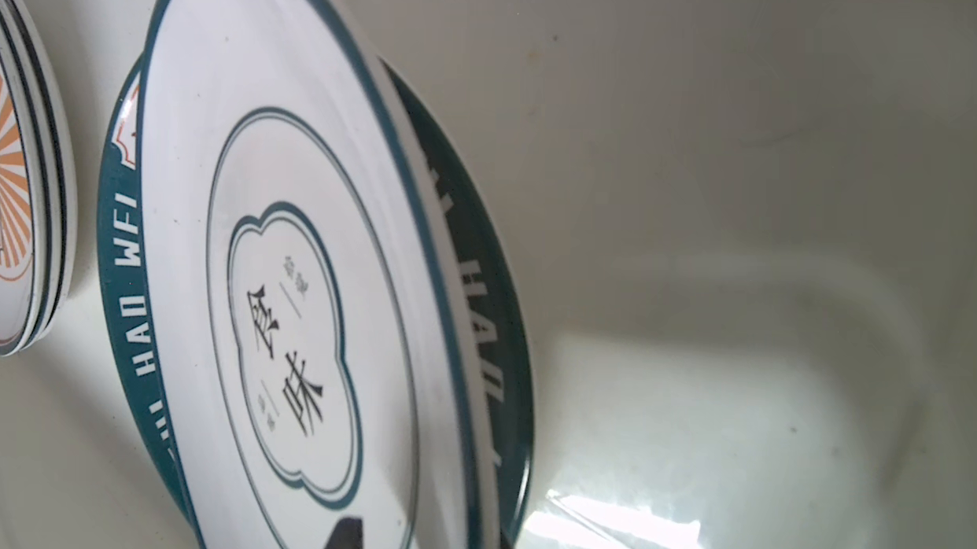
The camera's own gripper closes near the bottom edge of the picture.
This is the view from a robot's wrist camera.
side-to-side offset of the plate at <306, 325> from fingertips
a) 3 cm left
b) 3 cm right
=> a
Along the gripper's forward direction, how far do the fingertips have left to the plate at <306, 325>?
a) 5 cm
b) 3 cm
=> a
